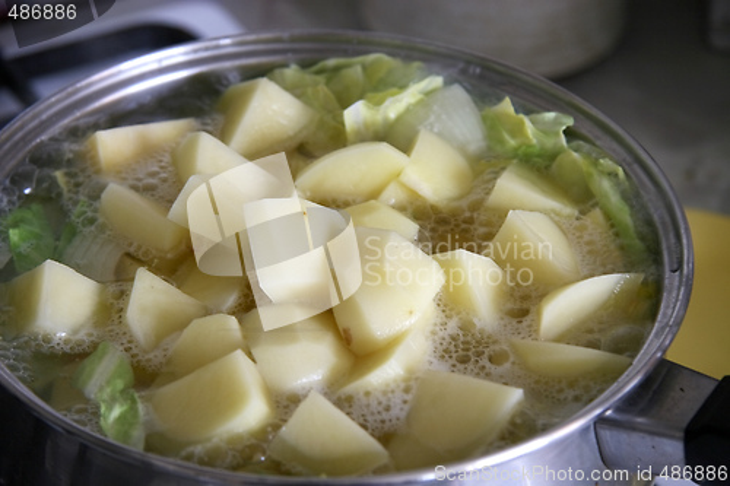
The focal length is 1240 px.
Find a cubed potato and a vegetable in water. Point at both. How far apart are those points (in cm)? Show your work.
Cubed potato: pixel (387, 291), depth ~ 42.9 cm
Vegetable in water: pixel (113, 394), depth ~ 41.7 cm
Gap across the image ~ 9.9 cm
Depth gap = 42.9 - 41.7 = 1.2 cm
Distance = sqrt(gap across the image**2 + depth gap**2) = sqrt(9.9**2 + 1.2**2) = 10.0 cm
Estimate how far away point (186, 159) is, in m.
0.491
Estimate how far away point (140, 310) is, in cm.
43.8
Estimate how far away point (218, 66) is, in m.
0.547
